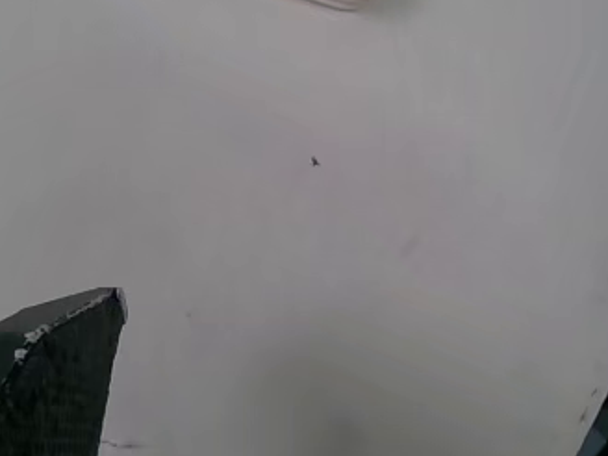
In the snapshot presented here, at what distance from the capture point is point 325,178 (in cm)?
14.5

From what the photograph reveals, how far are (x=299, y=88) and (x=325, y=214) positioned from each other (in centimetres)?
2.7

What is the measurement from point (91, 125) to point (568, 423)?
0.11 m

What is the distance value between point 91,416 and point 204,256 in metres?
0.04

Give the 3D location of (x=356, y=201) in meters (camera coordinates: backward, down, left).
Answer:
(-0.147, -0.005, -0.011)

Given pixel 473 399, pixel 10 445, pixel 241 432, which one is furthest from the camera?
pixel 473 399

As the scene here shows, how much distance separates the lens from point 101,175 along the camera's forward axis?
0.411 feet

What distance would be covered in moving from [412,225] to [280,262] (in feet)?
0.10

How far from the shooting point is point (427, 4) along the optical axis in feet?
0.56

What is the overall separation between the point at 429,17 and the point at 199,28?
57 mm

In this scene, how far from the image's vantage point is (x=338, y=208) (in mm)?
144

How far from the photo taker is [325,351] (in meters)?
0.13

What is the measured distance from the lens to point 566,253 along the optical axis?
16.8cm

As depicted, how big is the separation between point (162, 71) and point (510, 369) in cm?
9.1

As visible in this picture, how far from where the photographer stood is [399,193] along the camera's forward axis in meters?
0.15

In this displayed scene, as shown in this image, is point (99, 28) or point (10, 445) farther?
point (99, 28)

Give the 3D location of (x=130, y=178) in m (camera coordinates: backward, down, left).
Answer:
(-0.127, -0.008, 0.030)

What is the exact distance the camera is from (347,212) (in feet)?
0.47

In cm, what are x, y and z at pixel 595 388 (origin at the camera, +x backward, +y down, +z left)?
(-15.9, 3.5, -6.4)

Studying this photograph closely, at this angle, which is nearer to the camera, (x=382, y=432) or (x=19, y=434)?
(x=19, y=434)

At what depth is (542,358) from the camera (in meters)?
0.15

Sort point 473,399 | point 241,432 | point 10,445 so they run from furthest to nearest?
1. point 473,399
2. point 241,432
3. point 10,445

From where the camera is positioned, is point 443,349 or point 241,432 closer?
point 241,432
